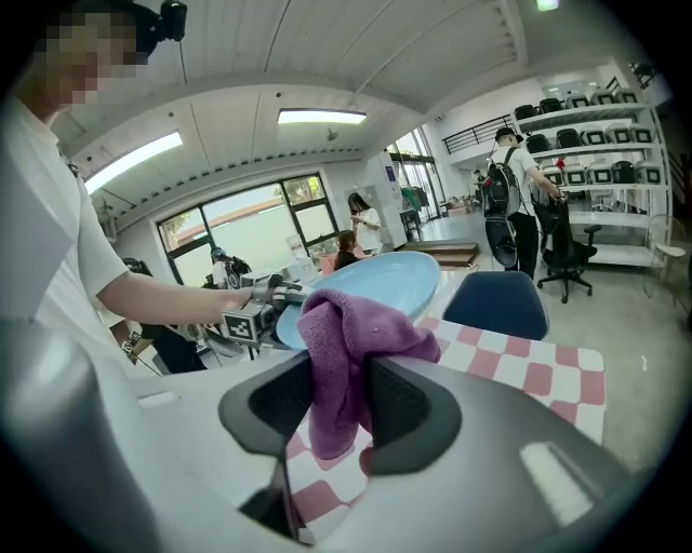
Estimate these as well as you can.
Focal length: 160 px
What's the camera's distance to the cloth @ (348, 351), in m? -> 0.094 m
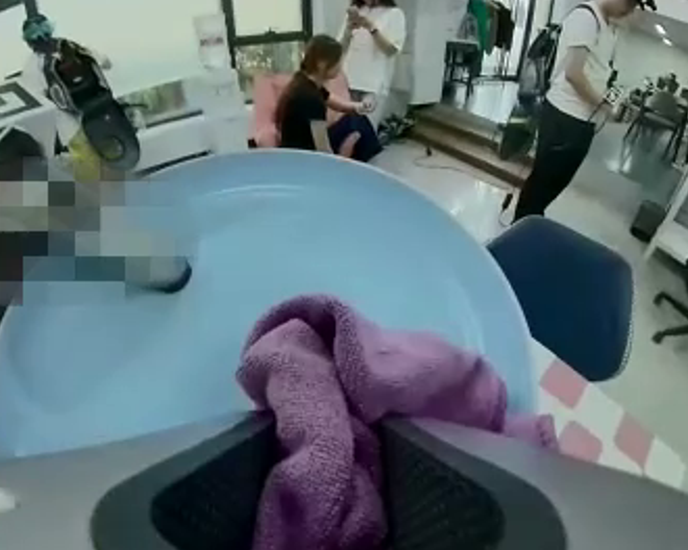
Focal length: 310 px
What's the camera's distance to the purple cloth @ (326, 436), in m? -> 0.094 m
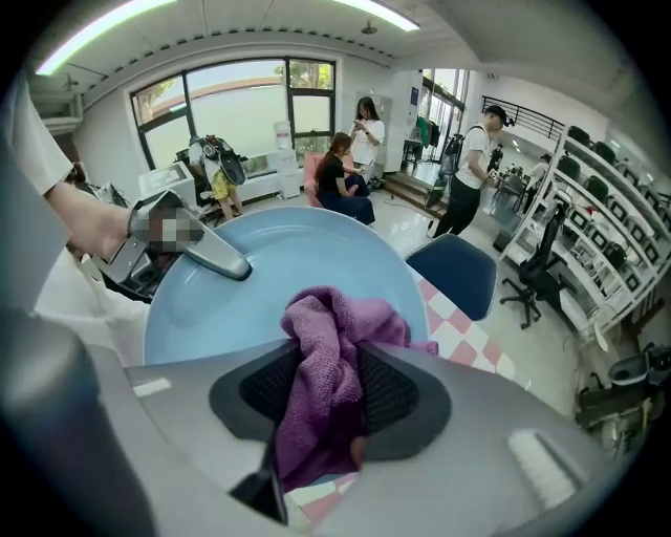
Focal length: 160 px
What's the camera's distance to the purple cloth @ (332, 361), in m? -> 0.092 m
